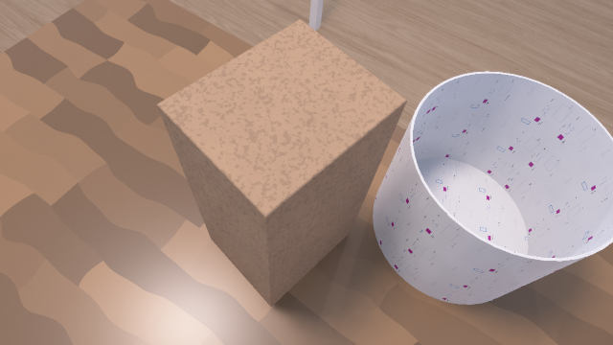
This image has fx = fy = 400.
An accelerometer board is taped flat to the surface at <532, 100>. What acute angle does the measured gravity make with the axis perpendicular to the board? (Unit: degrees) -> about 90°
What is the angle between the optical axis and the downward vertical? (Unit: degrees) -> about 30°
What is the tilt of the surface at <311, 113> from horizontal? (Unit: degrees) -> about 0°
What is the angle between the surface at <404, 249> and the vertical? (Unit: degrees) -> about 0°
